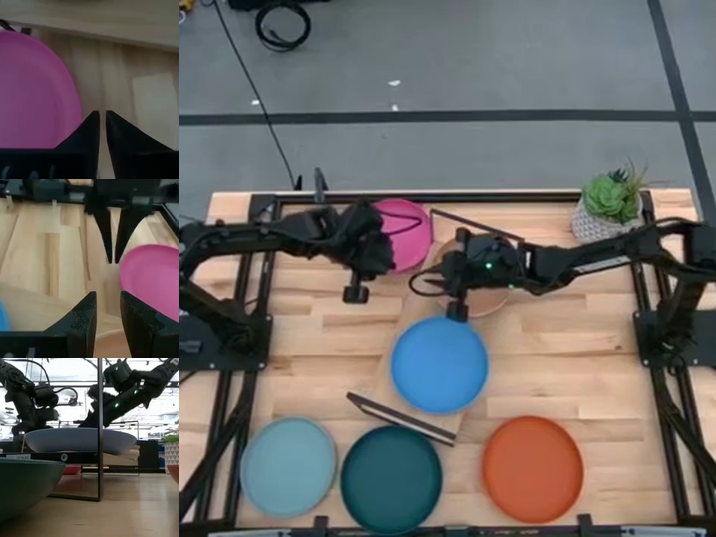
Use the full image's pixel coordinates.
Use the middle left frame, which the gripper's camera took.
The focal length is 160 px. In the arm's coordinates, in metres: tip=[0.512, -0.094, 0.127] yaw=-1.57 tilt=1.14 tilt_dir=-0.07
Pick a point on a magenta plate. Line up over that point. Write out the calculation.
Magenta plate: pixel (175, 286)
Going straight down, the gripper lands at: (87, 354)
Error right in the picture ≈ 0.161 m
Error up in the picture ≈ 0.123 m
Picture right, in the arm's axes = (cos(yaw), sin(yaw)) = (cos(-1.57), sin(-1.57)) = (0.001, -1.000)
Picture up, in the arm's axes = (-sin(yaw), cos(yaw)) = (1.000, 0.001)
Move = error right · picture right + error up · picture up = 0.161 · (0.001, -1.000) + 0.123 · (1.000, 0.001) = (0.123, -0.161) m
Target = tip + move = (0.512, -0.094) + (0.123, -0.161) = (0.635, -0.255) m
Length of the move = √(0.123² + (-0.161)²) = 0.203 m
Lined up already (within 0.02 m)? 0.203 ≥ 0.02, so no
